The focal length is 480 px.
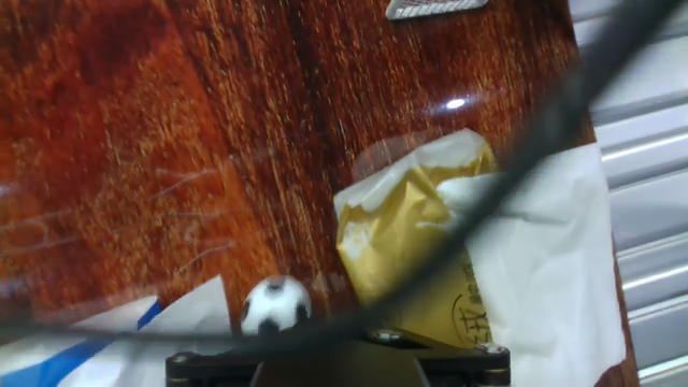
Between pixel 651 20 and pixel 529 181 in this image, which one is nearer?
pixel 529 181

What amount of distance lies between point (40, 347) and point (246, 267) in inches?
3.99

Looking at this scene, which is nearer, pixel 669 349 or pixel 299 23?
pixel 299 23

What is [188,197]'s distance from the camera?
26.4 centimetres

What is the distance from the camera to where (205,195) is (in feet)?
0.871

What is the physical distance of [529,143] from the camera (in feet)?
0.932

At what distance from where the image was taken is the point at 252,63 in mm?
264

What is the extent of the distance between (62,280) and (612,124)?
12.72 inches

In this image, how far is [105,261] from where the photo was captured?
0.262 meters

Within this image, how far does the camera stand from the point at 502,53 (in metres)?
0.279

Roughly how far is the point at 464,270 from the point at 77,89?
0.218 m

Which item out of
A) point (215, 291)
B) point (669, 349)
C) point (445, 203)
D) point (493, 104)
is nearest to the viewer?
point (445, 203)

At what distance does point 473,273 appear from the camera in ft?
0.767

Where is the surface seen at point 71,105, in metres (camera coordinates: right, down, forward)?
(-0.144, -0.043, 0.255)

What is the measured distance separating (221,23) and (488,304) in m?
0.199

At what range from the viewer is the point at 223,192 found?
0.266 meters

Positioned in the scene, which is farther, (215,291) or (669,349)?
(669,349)

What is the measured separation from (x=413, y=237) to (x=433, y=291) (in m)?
0.030

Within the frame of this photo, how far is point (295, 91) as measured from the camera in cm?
26.7

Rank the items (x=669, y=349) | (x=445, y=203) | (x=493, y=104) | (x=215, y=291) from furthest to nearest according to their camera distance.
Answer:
(x=669, y=349) → (x=493, y=104) → (x=215, y=291) → (x=445, y=203)

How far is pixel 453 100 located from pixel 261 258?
5.52 inches

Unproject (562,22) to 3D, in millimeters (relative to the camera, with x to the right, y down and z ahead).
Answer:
(124, -96, 282)

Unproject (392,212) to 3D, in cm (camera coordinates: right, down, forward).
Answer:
(2.3, 1.2, 24.0)
